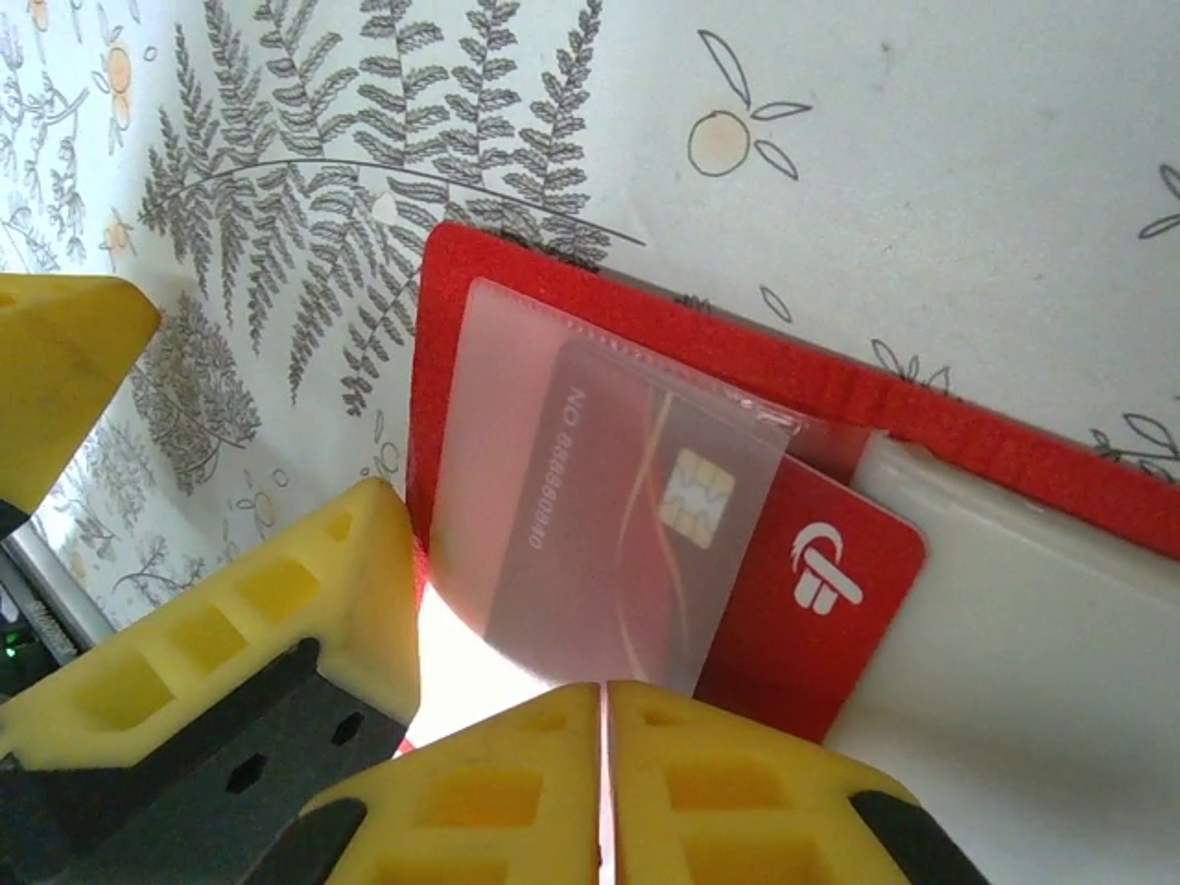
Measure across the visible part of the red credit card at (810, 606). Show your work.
True size ~ 1.8 cm
Opposite edges: (737, 575), (882, 637)
Size in the image = sqrt((882 - 737)**2 + (637 - 575)**2) = 158 px
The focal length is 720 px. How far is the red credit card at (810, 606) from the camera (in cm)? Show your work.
Depth = focal length * true size / size in the image = 720 * 1.8 / 158 = 8.2 cm
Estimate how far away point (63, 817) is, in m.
0.082
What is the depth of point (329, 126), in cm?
13.7
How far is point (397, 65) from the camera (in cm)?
12.3
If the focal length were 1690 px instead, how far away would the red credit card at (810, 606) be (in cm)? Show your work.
Depth = focal length * true size / size in the image = 1690 * 1.8 / 158 = 19.3 cm
